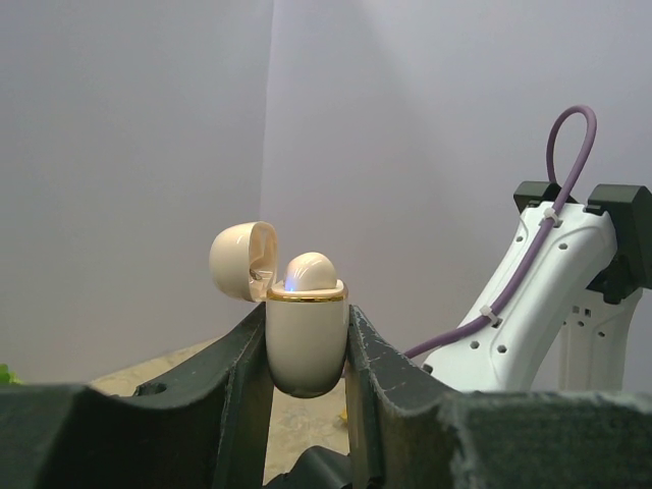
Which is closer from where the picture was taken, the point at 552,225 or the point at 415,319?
the point at 552,225

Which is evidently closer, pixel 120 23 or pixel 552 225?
pixel 552 225

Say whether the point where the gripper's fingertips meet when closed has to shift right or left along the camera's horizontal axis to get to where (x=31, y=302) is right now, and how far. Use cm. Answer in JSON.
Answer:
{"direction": "left", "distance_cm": 48.2}

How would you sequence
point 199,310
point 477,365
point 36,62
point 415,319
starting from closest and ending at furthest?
point 477,365
point 36,62
point 415,319
point 199,310

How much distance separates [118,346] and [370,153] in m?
0.66

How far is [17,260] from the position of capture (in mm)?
615

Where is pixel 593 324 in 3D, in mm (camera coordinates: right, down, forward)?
(241, 71, 363)

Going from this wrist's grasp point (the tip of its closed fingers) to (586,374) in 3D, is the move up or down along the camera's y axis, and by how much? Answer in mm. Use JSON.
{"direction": "down", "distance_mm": 97}

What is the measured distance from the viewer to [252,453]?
9.3cm

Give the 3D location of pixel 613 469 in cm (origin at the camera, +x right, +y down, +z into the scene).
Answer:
(2.1, 1.7, 3.0)

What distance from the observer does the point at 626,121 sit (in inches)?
24.45

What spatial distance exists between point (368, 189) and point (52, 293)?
0.63 m

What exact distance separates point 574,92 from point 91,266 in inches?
35.04

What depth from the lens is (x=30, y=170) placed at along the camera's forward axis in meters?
0.61

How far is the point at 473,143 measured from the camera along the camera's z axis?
2.470ft

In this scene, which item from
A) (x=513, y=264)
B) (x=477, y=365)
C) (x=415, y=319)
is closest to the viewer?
(x=477, y=365)

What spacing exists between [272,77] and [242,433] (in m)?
1.03

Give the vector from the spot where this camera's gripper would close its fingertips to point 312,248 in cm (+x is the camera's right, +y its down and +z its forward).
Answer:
(-4.2, -2.4, 83.9)

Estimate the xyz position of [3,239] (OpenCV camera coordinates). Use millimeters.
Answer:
(-499, -12, 596)

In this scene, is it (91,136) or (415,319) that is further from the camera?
(415,319)

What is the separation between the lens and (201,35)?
2.705 feet

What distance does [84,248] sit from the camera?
0.70m

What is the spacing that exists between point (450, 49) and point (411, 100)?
11.6cm

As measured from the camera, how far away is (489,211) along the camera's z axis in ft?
2.46

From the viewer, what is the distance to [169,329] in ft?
2.88

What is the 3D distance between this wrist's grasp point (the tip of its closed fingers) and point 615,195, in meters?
0.27

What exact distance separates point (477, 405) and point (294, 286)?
0.259ft
